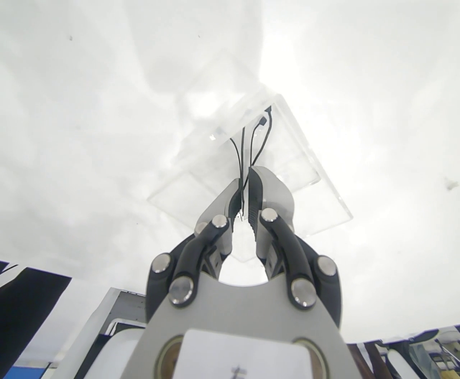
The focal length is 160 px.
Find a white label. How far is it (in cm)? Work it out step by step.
Location: (208, 354)
Endpoints: (179, 354), (309, 354)
Size in pixels = 309 - 179 = 130 px
Actual size ≈ 3.6 cm
Distance from the camera = focal length * actual size / size in pixels = 160 * 3.6 / 130 = 4.4 cm
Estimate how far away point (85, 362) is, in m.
0.28
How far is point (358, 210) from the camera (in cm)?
15.8
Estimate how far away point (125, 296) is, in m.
0.56
